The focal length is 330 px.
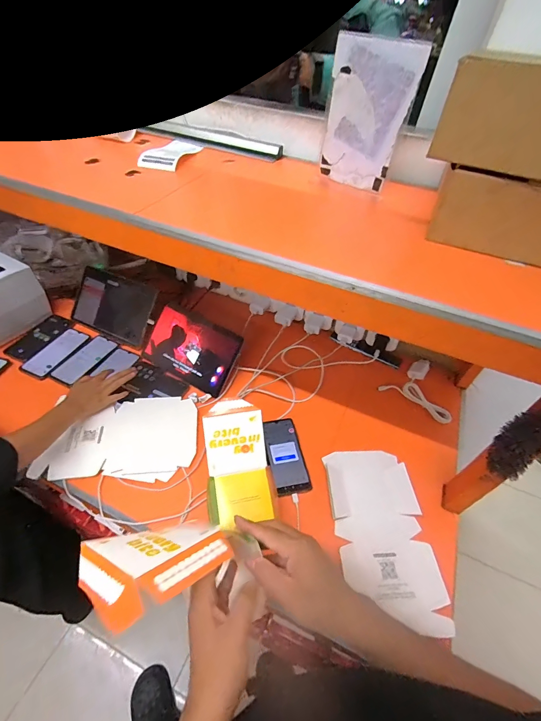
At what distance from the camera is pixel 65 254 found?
1059mm

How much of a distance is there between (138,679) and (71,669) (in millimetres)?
246

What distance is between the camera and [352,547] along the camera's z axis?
610mm

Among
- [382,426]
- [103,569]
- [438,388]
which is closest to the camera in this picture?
[103,569]

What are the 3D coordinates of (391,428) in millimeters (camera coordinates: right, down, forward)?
(291, 164, 800)

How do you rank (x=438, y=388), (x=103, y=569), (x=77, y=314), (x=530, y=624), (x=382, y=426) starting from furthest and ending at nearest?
(x=530, y=624) > (x=77, y=314) > (x=438, y=388) > (x=382, y=426) > (x=103, y=569)

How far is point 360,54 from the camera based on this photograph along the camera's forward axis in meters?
0.537

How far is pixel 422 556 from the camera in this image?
604 millimetres

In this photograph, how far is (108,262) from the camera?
110.5 centimetres

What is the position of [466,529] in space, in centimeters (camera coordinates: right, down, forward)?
(83.2, 71.7, 141.7)

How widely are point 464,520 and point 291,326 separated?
1.204 meters

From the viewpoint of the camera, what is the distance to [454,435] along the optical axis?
81.1 centimetres

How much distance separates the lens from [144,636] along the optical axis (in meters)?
1.166

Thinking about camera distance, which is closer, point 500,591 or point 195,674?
point 195,674

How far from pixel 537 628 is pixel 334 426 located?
1270 millimetres

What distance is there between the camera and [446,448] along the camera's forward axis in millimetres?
772

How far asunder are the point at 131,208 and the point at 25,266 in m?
0.478

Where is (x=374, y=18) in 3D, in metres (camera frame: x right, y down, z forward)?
(0.275, -0.905, 0.881)

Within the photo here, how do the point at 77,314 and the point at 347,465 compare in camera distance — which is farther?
the point at 77,314

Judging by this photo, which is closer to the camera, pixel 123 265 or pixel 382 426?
pixel 382 426

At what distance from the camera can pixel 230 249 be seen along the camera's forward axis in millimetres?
484

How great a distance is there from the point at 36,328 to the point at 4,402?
27.0 cm

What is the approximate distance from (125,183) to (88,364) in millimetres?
471
